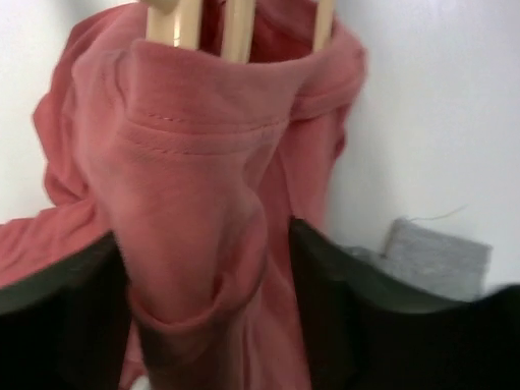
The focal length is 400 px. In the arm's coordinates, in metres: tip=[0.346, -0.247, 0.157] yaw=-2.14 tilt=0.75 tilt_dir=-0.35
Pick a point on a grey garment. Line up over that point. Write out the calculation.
Grey garment: at (444, 265)
Spot straight below the gripper: (215, 229)
Error right in the image ≈ 0.125 m
Error up in the image ≈ -0.058 m
Image right, in the arm's axes = (cos(yaw), sin(yaw)) = (cos(-2.14), sin(-2.14)) = (-0.539, -0.842)
Image up, in the arm's axes = (-sin(yaw), cos(yaw)) = (0.842, -0.539)
Move = error right × image right + error up × image up = 0.125 × (-0.539, -0.842) + (-0.058) × (0.842, -0.539) = (-0.116, -0.074) m
Goal = tip + move = (0.346, -0.247) + (-0.116, -0.074) = (0.230, -0.321) m
Distance to move = √((-0.116)² + (-0.074)²) = 0.138 m
Lined up before moving (within 0.02 m)? 0.138 ≥ 0.02, so no
